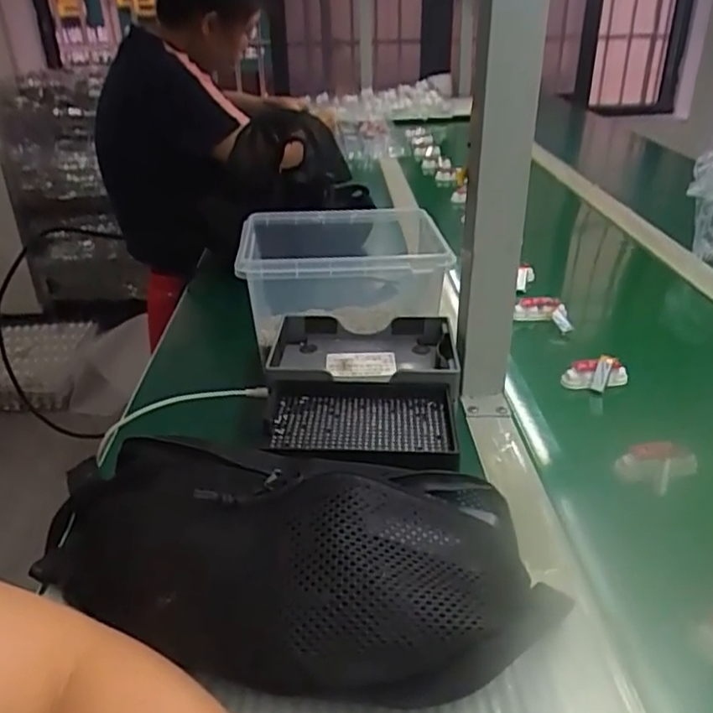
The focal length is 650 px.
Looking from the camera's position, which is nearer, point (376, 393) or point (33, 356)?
point (376, 393)

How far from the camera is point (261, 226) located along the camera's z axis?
27.96 inches

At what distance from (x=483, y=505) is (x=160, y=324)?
5.084ft

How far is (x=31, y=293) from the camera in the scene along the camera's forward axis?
2.340 metres

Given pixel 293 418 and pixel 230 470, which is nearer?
pixel 230 470

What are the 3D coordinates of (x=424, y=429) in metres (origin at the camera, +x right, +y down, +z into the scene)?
(0.050, 0.054, 0.479)

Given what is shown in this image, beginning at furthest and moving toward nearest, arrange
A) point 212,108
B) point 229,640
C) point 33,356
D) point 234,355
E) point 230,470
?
point 33,356
point 212,108
point 234,355
point 230,470
point 229,640

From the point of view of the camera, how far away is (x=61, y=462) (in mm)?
1893

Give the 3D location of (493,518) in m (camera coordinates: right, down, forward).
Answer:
(0.078, 0.092, 0.369)

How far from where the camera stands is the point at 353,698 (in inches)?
12.61

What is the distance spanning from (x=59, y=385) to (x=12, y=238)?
67.9cm

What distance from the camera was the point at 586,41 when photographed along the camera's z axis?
234.6 centimetres

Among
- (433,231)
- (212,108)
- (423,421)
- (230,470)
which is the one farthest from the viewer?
(212,108)

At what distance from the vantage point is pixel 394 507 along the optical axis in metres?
0.344

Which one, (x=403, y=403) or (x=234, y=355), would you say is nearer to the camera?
(x=403, y=403)

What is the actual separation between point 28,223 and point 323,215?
6.102 feet

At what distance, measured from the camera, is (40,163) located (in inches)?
84.41

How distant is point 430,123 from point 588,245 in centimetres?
79.2

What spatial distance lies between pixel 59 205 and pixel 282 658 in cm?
214.9

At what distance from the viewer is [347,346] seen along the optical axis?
0.585 metres

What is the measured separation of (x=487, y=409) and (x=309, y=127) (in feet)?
1.764

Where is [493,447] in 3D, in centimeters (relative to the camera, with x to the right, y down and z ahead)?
(11.1, 7.4, 52.6)

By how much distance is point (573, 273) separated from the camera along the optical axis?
8.004 ft
